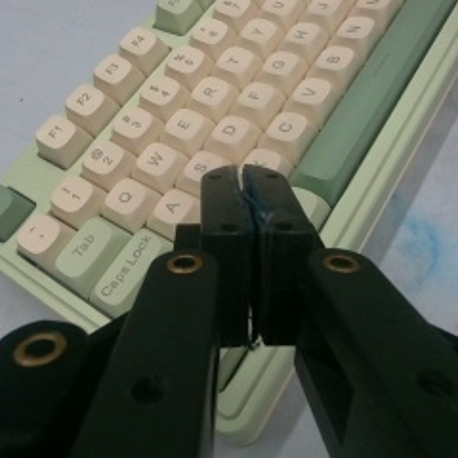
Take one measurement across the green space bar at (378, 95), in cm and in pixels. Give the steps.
Actual span ≈ 1.8 cm
Edges: (353, 80), (394, 105)
Span in the image = √((394 - 353)² + (105 - 80)²) = 48 px
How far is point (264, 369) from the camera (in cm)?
12.2
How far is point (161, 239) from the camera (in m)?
0.142
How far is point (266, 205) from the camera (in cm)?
9.0
